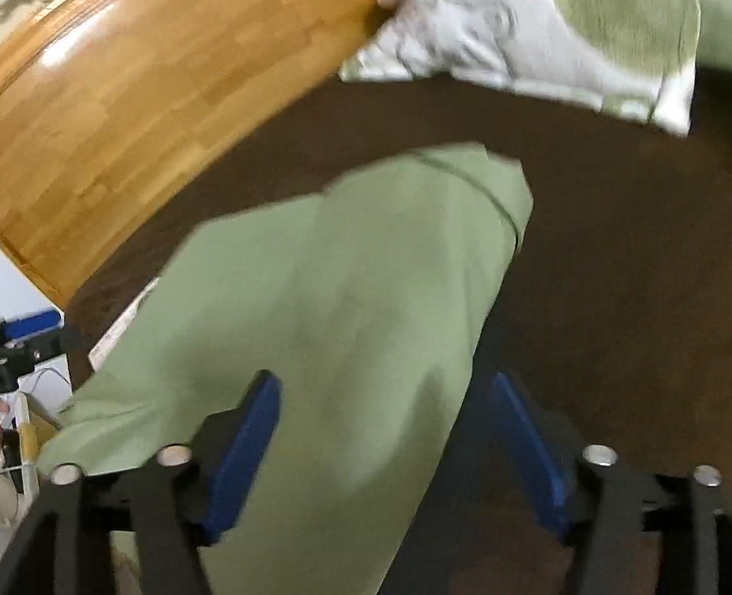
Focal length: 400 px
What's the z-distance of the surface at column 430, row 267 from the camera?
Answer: The camera is 231 mm from the surface at column 430, row 267.
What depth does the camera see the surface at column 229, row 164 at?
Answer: Estimated at 667 mm.
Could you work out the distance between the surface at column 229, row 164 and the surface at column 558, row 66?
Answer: Just about 573 mm.
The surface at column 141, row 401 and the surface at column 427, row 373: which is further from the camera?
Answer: That would be the surface at column 141, row 401.
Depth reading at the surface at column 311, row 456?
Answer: Looks like 181 mm.
